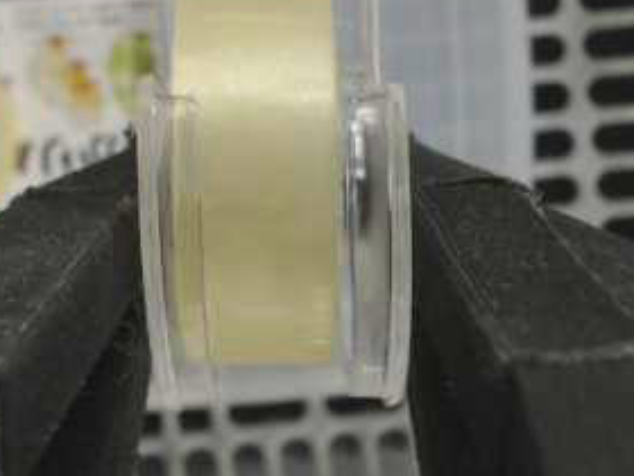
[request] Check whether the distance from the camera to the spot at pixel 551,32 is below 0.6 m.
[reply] Yep
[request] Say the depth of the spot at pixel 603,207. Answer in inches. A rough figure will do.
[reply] I'd estimate 17 in.
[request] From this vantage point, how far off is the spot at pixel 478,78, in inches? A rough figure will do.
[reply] About 14 in from the camera.
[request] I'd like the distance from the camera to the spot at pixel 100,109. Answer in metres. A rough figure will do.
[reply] 0.35 m, roughly.
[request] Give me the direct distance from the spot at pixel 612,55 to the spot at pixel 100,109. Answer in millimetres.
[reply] That's roughly 174 mm.
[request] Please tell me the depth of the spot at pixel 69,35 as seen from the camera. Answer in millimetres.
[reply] 345 mm from the camera.
